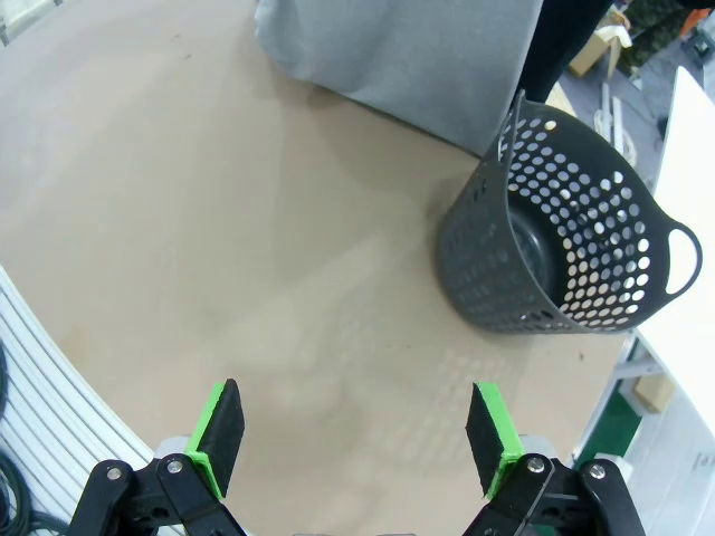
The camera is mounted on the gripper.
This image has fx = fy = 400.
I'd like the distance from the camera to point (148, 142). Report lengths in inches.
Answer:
18.5 in.
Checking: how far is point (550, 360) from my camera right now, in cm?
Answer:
52.3 cm.
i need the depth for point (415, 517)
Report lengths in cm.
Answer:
43.0 cm.
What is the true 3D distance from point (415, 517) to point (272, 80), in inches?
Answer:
24.5 in.
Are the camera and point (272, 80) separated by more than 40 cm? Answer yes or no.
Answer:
Yes.
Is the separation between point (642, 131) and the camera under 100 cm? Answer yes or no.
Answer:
No.
